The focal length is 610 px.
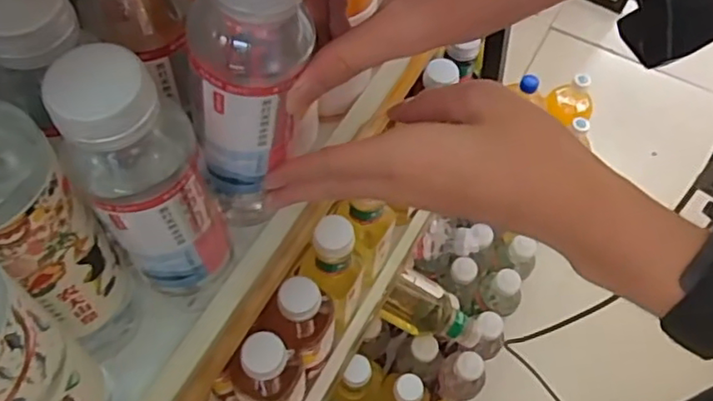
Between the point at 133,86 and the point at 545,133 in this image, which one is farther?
the point at 545,133

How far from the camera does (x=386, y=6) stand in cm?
25.9

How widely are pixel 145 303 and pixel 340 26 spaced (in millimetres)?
219

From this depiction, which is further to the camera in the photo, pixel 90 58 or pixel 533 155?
pixel 533 155

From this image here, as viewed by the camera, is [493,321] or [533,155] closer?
[533,155]

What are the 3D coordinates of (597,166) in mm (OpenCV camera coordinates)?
(111, -15, 278)

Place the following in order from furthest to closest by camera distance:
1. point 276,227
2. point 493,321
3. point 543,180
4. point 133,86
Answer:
1. point 493,321
2. point 276,227
3. point 543,180
4. point 133,86

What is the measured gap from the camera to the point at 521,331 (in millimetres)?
962

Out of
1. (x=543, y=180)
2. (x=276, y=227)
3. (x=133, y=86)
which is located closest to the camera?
(x=133, y=86)

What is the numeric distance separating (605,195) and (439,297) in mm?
603

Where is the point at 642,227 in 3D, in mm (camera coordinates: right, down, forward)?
(125, 12, 264)

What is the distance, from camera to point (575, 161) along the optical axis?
0.913ft

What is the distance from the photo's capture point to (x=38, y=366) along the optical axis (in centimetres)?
24.5

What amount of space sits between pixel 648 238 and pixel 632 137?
3.959 ft

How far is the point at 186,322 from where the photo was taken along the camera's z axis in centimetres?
39.3

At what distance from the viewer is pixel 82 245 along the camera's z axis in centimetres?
28.7

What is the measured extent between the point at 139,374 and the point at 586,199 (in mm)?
278

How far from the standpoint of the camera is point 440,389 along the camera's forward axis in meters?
0.967

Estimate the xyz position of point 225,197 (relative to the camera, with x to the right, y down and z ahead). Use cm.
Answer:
(-7.7, -0.2, 35.6)

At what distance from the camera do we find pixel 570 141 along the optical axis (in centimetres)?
28.3

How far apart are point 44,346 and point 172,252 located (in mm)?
79

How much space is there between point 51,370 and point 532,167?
0.749 ft

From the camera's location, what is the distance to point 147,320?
387 millimetres
